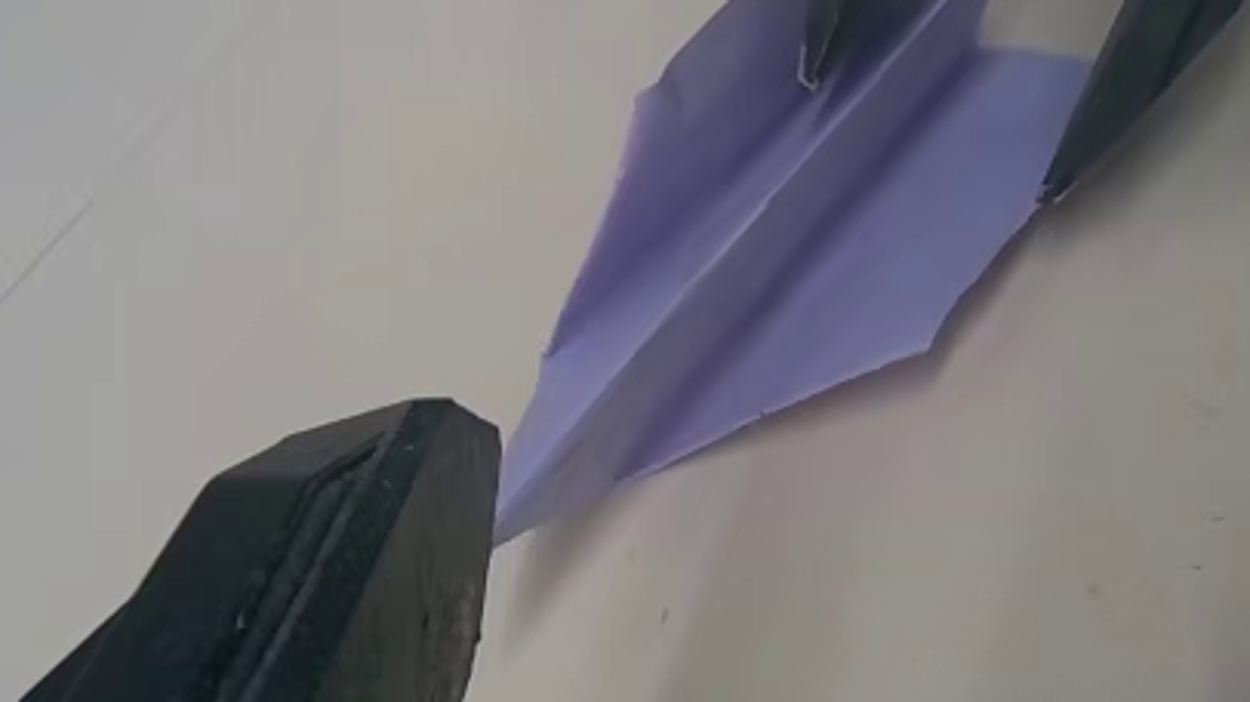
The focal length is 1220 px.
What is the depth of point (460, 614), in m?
0.091
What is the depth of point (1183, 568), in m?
0.163
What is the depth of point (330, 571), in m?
0.067
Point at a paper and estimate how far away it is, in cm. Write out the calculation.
Pixel: (792, 241)
Edges: (626, 146), (901, 359)
Span in the image = √((901 - 626)² + (359 - 146)²) = 348 px
True span ≈ 6.2 cm
Distance from the camera = focal length · true span / span in the image = 1220 · 6.2 / 348 = 21.7 cm
